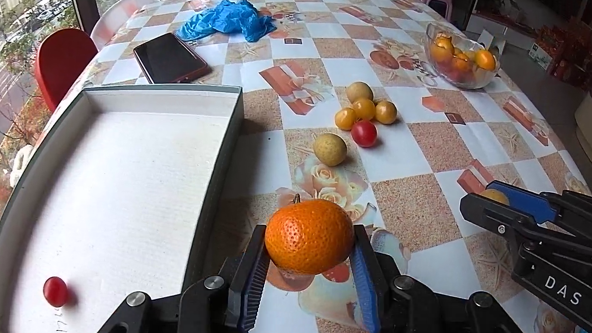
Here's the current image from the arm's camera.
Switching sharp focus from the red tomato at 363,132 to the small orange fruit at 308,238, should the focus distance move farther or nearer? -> nearer
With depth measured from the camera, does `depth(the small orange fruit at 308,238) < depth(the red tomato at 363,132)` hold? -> yes
